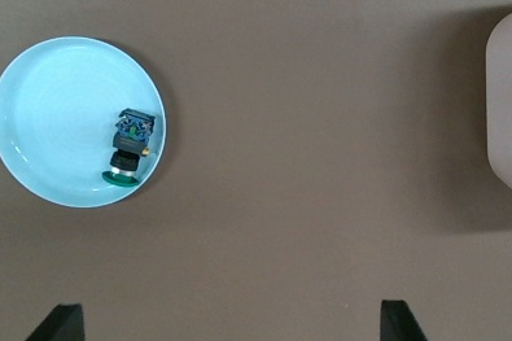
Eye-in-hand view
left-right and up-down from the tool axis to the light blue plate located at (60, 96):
left 21.3 cm; up 5.5 cm
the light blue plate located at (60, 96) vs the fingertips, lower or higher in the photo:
higher
